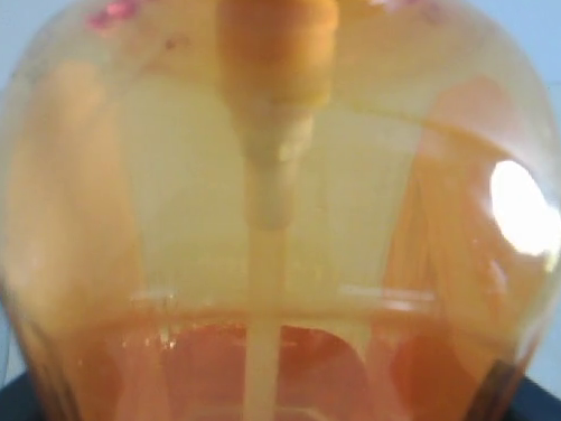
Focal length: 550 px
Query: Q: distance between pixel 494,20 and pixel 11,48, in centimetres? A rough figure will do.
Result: 39 centimetres
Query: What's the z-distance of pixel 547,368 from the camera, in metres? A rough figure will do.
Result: I'd say 0.27 metres.
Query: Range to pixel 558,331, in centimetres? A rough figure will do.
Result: Somewhere near 29 centimetres.
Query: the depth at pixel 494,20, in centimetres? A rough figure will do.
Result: Maybe 46 centimetres.
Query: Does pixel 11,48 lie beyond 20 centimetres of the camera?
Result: Yes
